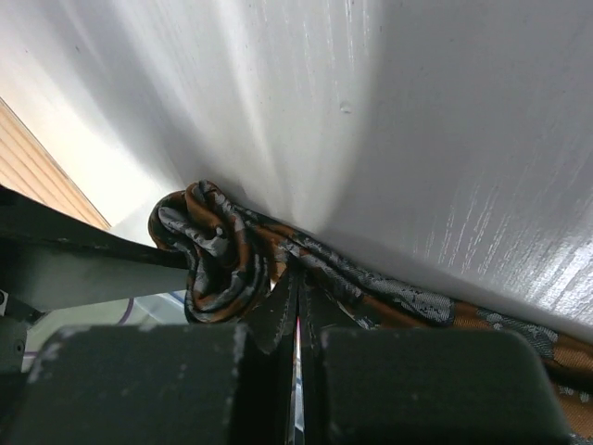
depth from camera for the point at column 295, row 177 11.1 cm.
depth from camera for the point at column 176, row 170 16.4 cm.
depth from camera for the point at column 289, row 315 9.8 cm.
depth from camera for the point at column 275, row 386 4.8 cm.
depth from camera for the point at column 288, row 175 11.3 cm.
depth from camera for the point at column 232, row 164 13.0 cm.
